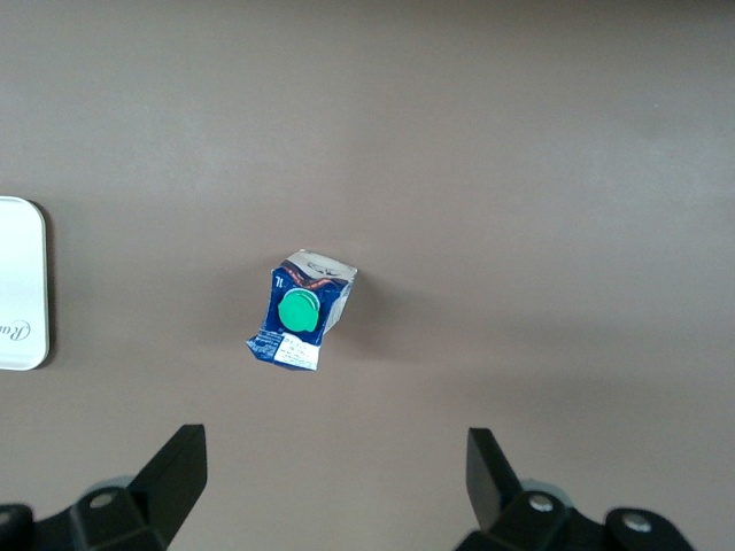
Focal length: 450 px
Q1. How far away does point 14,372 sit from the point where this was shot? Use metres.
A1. 0.578 metres.

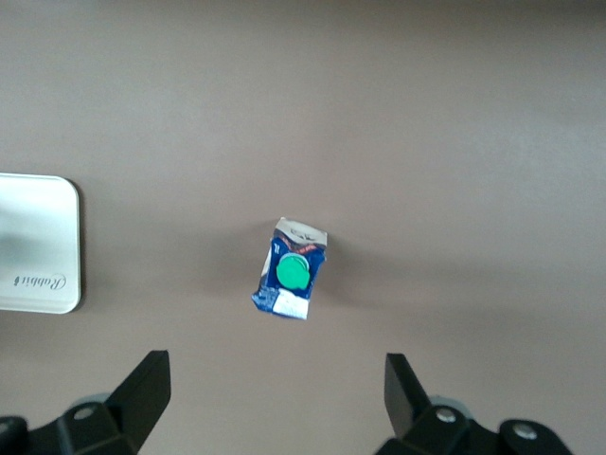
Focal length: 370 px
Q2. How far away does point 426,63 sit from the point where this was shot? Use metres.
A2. 0.519 metres.

